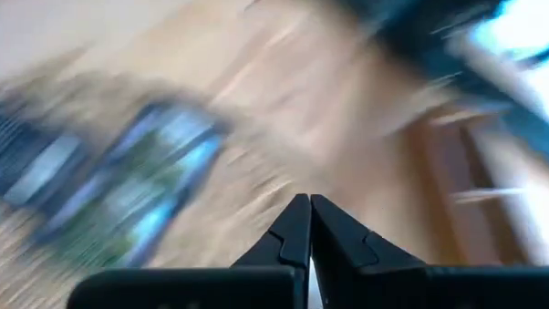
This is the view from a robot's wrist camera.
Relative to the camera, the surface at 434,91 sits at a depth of 358 millimeters.
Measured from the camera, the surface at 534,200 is 336 millimeters away.
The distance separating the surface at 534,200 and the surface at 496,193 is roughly 135 millimeters.
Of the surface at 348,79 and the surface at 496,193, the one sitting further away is the surface at 348,79.
